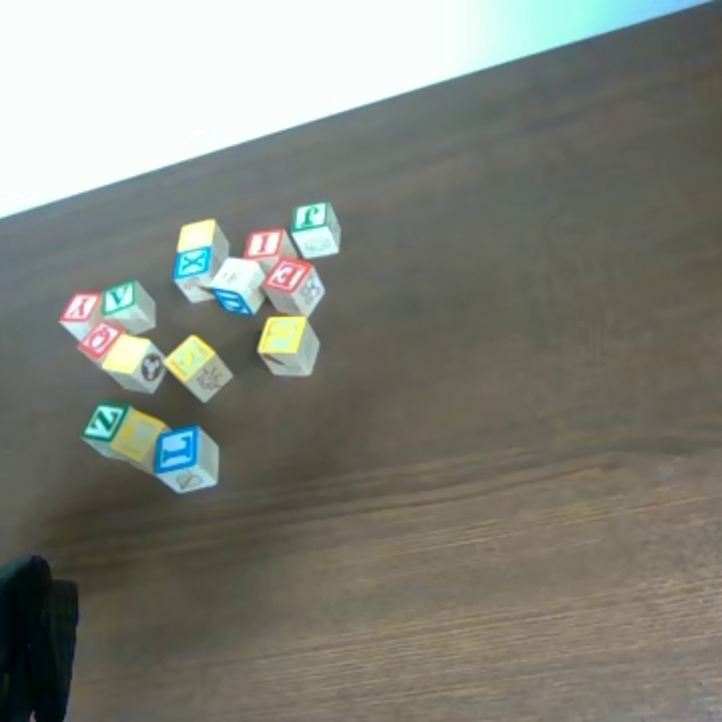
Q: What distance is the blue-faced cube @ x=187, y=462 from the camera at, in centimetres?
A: 41.4
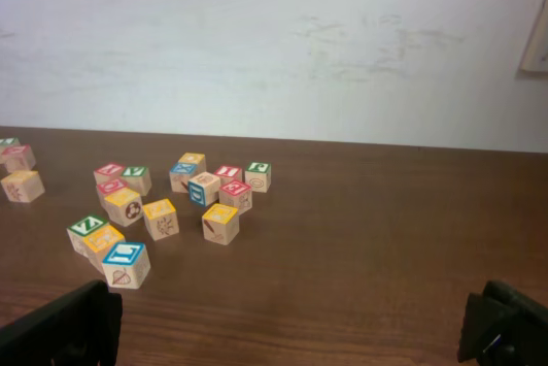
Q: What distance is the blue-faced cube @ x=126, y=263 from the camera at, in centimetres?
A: 30.0
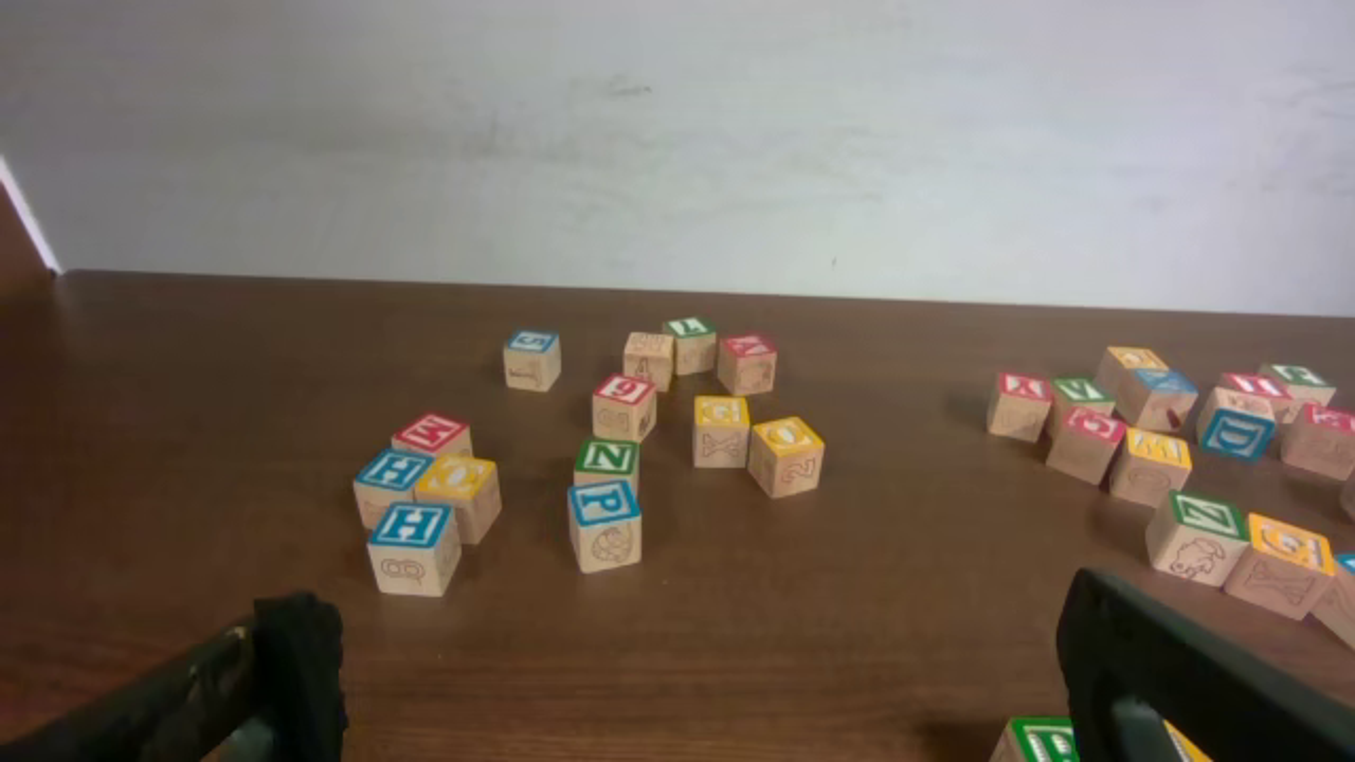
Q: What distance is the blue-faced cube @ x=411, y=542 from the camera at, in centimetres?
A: 29.9
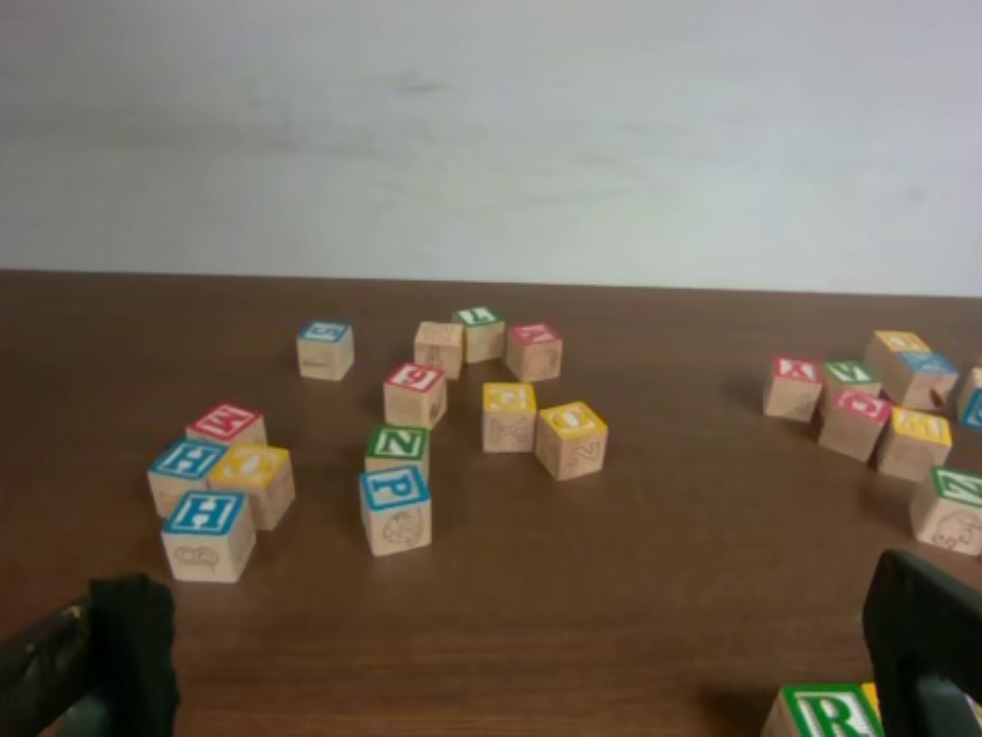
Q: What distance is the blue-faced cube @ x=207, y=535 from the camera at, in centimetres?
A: 29.3
